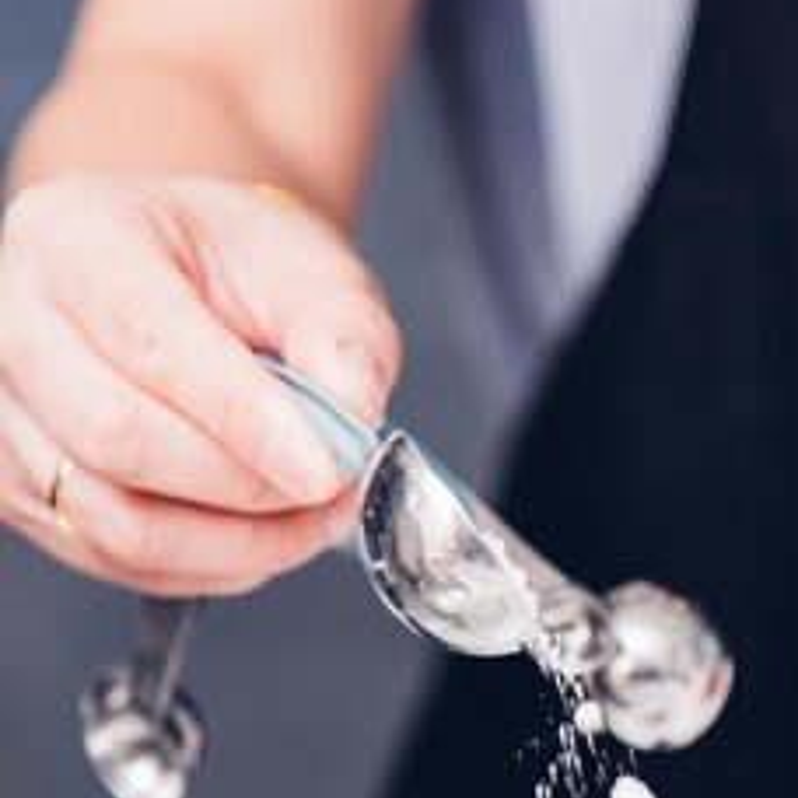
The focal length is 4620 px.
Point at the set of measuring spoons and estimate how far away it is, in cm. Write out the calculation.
Pixel: (439, 603)
Endpoints: (96, 673), (698, 610)
Size in pixels = sqrt((698 - 96)^2 + (673 - 610)^2) = 605 px
Actual size: about 13.5 cm
Distance from the camera = focal length * actual size / size in pixels = 4620 * 13.5 / 605 = 103.1 cm
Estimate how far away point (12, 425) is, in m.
1.11
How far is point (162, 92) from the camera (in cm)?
131.2
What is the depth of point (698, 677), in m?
1.07
